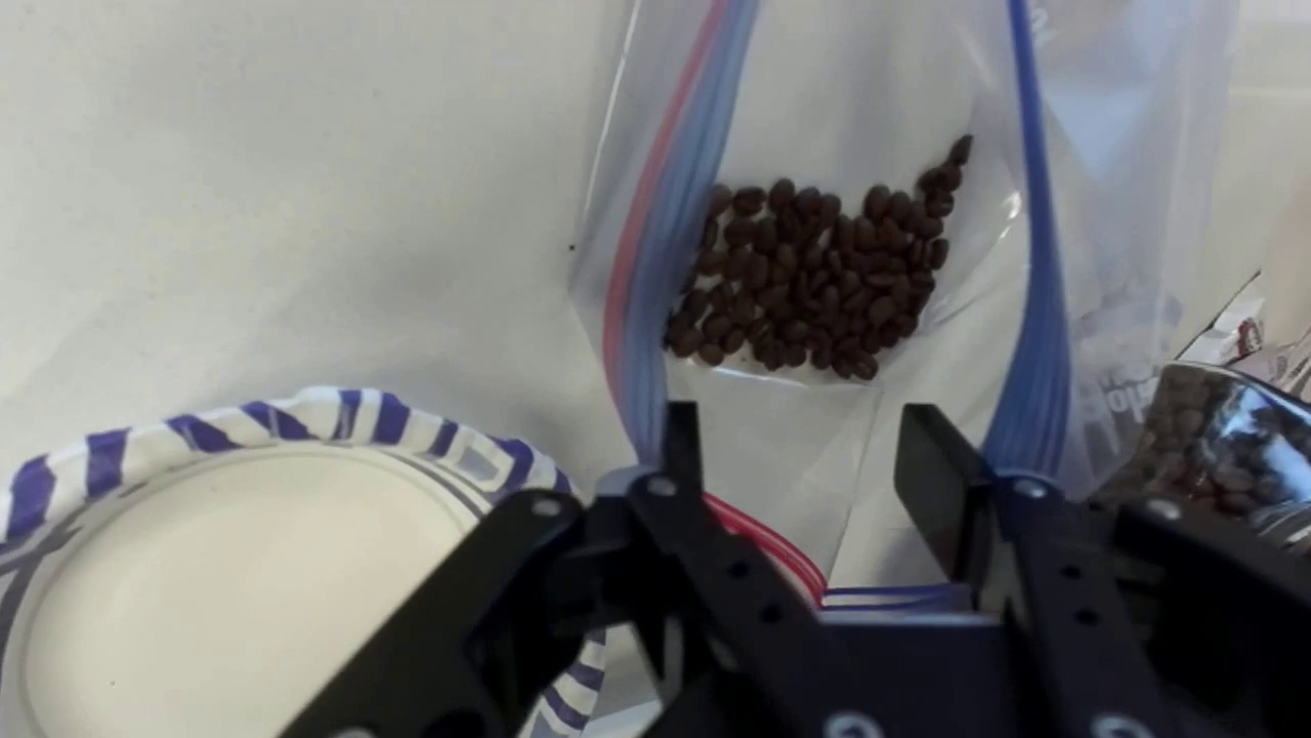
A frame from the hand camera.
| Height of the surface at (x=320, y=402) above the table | 0.037 m. |
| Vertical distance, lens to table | 0.174 m. |
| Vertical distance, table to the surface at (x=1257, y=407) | 0.077 m. |
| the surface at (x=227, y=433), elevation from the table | 0.038 m. |
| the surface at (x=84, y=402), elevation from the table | 0.000 m. |
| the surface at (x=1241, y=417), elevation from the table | 0.076 m. |
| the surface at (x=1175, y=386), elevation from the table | 0.056 m. |
